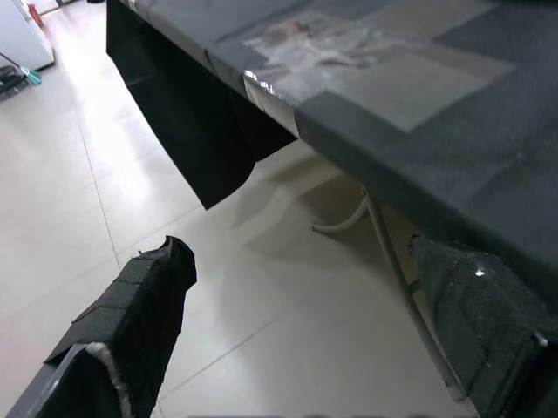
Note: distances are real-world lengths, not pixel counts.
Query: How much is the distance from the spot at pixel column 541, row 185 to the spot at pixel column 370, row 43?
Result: About 5.1 in.
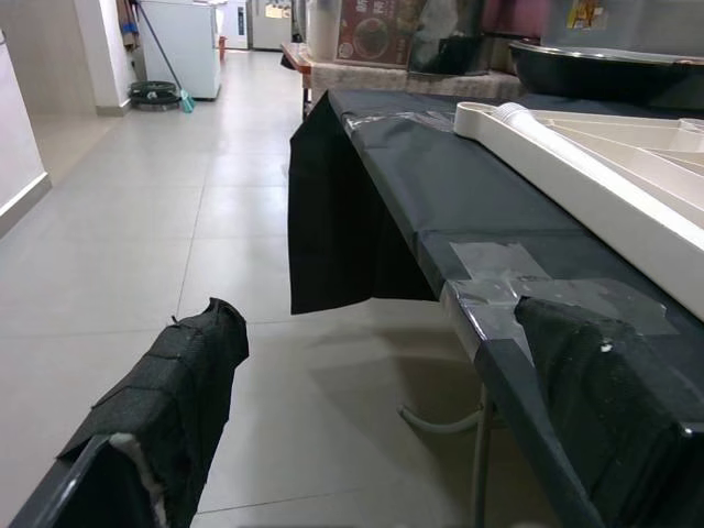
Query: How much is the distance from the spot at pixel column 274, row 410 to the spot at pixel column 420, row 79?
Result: About 33.5 in.
